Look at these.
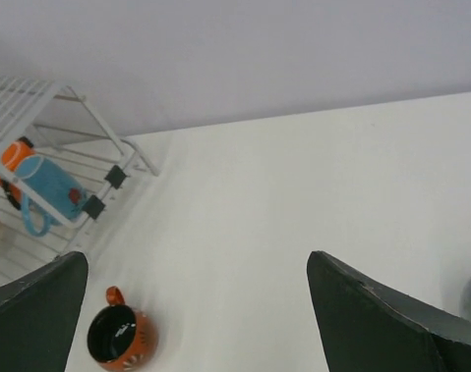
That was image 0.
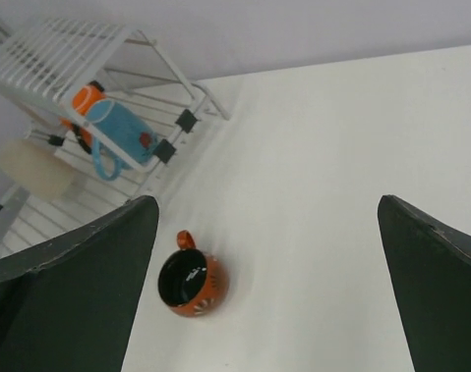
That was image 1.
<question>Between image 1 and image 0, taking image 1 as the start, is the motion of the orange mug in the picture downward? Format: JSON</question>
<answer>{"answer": "yes"}</answer>
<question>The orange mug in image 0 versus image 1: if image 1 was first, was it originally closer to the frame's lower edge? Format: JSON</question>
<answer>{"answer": "no"}</answer>
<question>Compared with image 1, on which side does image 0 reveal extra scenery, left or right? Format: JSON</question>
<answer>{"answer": "right"}</answer>
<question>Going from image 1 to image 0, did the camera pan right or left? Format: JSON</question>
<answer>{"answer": "right"}</answer>
